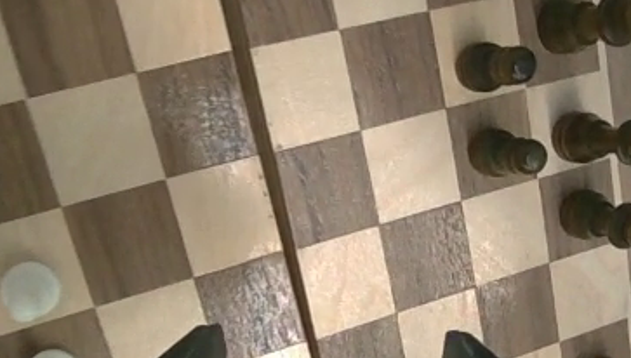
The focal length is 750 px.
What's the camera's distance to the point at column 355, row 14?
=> 22.9 centimeters
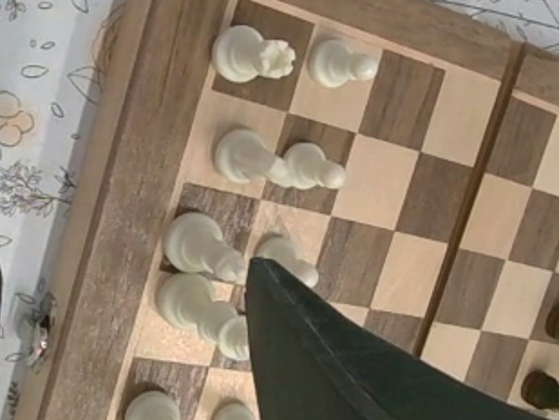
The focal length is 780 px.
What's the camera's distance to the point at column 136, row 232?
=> 24.6 centimeters
